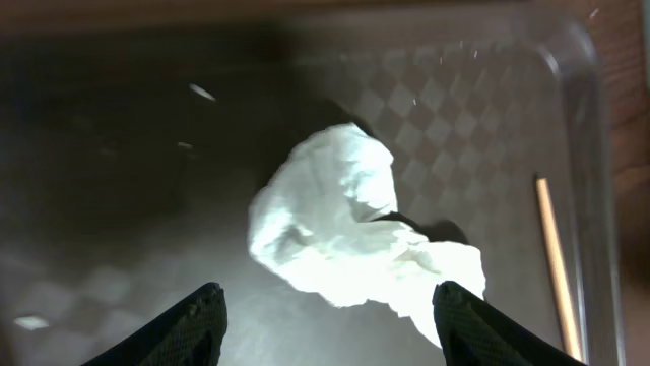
required lateral move for the wooden stick located at (x=554, y=248): Right.
